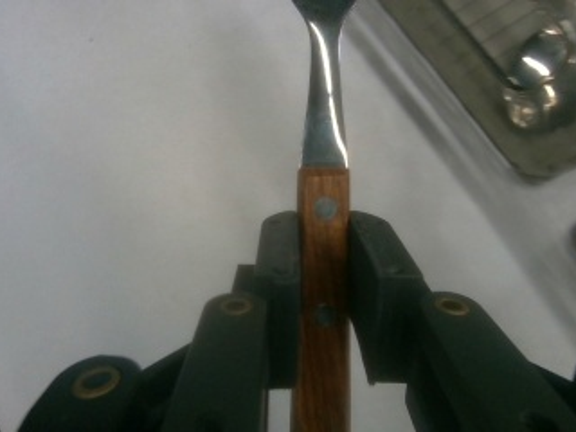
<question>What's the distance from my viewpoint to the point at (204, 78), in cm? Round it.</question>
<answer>Close to 18 cm.</answer>
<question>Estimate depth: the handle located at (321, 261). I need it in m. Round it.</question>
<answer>0.09 m or so.</answer>
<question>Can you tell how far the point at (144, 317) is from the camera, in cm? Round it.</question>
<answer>Depth: 16 cm.</answer>
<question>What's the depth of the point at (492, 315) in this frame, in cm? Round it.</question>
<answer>16 cm.</answer>
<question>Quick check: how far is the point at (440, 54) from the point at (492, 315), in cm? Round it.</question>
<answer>About 12 cm.</answer>
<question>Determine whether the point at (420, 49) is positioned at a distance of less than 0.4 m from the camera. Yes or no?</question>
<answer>yes</answer>
